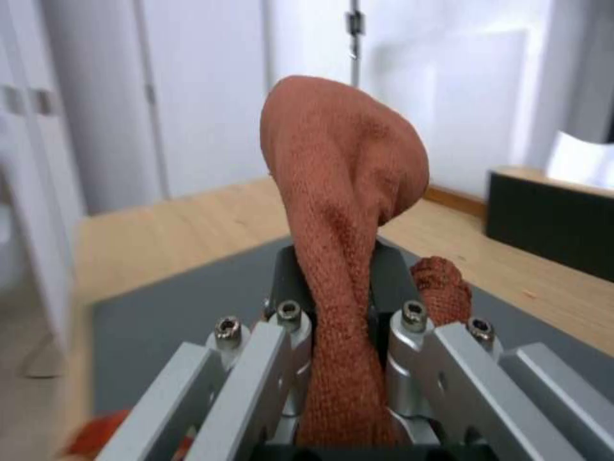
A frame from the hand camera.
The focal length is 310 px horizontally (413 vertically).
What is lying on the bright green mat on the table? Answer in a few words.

The mat is dark grey, not green.

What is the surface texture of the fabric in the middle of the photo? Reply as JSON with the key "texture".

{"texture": "knitted or woven"}

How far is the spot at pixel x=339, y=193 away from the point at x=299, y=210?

Approximately 1.5 cm.

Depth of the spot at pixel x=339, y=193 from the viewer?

Looks like 10.9 cm.

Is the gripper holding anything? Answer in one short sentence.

Yes, it is holding a bunched-up reddish-brown cloth.

